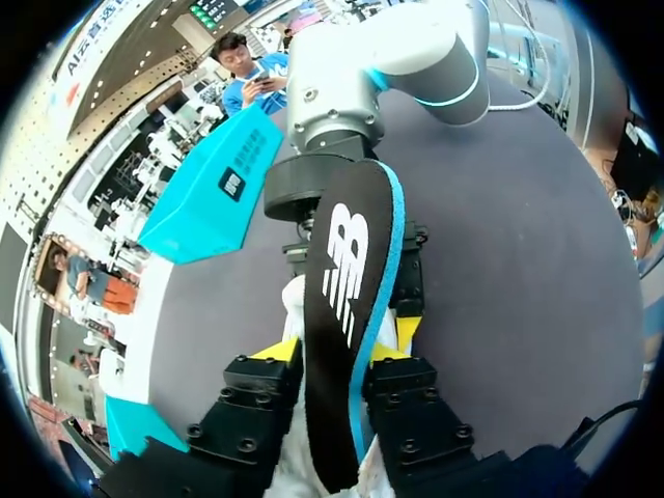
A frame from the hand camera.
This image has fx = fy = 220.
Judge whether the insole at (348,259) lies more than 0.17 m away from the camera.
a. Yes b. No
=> b
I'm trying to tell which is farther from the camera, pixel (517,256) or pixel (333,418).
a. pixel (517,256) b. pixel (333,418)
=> a
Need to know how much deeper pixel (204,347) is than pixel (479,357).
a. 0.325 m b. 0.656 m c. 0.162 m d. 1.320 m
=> c
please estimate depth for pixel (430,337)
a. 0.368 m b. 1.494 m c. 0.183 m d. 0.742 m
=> c
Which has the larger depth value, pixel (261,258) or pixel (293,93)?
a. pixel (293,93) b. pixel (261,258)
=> b
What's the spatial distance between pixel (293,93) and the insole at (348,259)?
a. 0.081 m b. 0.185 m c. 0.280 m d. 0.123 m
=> b
